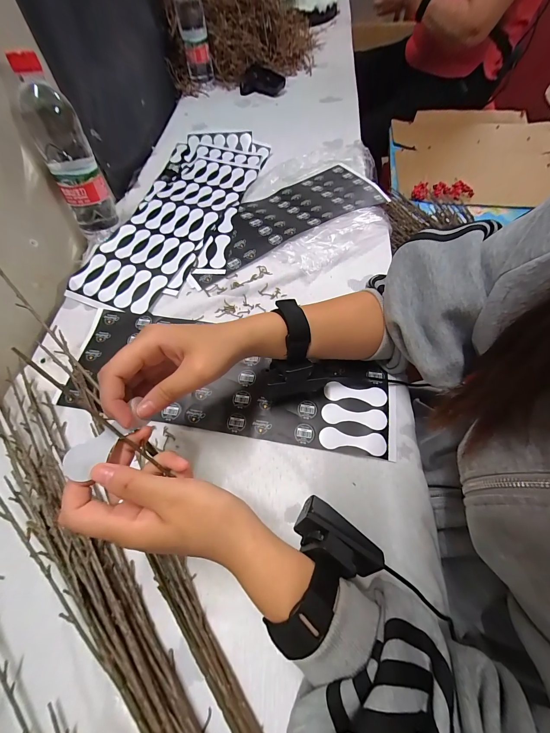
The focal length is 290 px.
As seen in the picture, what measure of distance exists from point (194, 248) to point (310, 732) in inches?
20.68

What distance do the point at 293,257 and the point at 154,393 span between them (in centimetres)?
30.8

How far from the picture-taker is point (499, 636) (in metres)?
0.29

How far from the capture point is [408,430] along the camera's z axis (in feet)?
1.11

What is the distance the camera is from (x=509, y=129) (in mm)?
1006

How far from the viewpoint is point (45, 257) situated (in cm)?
43.3

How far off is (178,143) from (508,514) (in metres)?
0.85

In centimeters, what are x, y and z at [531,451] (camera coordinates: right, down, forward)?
(17.2, 5.7, 19.6)

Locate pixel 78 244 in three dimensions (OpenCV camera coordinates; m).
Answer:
(-0.334, -0.206, 0.494)

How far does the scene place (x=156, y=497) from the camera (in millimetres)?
196

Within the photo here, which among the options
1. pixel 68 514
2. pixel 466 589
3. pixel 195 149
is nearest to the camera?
pixel 68 514

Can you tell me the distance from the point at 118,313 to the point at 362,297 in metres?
0.33

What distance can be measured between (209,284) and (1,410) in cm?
29.3

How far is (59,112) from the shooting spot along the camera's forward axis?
382 mm

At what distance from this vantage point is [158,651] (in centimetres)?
24.4

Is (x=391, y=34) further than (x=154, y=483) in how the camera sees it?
Yes

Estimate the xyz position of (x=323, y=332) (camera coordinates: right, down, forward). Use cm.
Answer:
(4.9, -3.5, 29.8)

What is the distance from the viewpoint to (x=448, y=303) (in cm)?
25.9

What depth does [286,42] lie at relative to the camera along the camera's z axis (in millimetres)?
825

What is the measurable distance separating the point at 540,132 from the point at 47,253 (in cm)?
149.7

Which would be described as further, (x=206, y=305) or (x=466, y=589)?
(x=206, y=305)

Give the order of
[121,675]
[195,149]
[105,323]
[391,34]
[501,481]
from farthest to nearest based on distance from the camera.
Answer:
1. [391,34]
2. [195,149]
3. [105,323]
4. [121,675]
5. [501,481]

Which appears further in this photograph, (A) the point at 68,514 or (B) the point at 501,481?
(B) the point at 501,481
